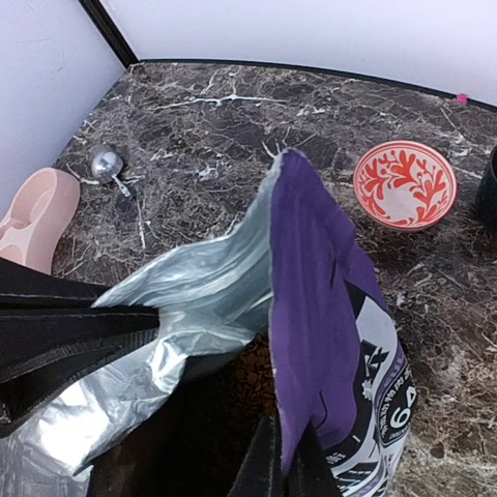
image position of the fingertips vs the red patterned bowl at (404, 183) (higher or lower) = lower
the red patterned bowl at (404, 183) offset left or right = right 14cm
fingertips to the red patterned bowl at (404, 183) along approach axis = 34cm
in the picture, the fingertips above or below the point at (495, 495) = above
